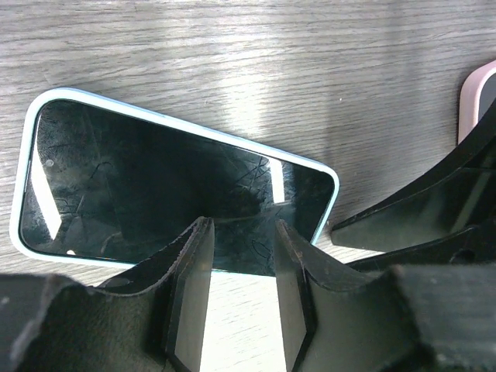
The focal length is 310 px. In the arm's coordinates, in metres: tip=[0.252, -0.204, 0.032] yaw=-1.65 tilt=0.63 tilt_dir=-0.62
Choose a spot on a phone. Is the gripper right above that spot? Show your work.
Phone: pixel (116, 176)
Spot straight below the gripper: (231, 211)
Offset right in the picture ≈ -0.054 m
Offset up in the picture ≈ 0.026 m
Picture right, in the arm's axes = (cos(yaw), sin(yaw)) = (cos(-1.65), sin(-1.65)) = (-0.079, -0.997)
Picture up, in the arm's axes = (-sin(yaw), cos(yaw)) = (0.997, -0.079)
Move = offset right × picture right + offset up × picture up = -0.054 × (-0.079, -0.997) + 0.026 × (0.997, -0.079) = (0.030, 0.052) m
Target = tip + move = (0.252, -0.204) + (0.030, 0.052) = (0.282, -0.152) m
Length of the move = √(0.030² + 0.052²) = 0.060 m
Lined up (within 0.02 m)? 0.060 ≥ 0.02, so no
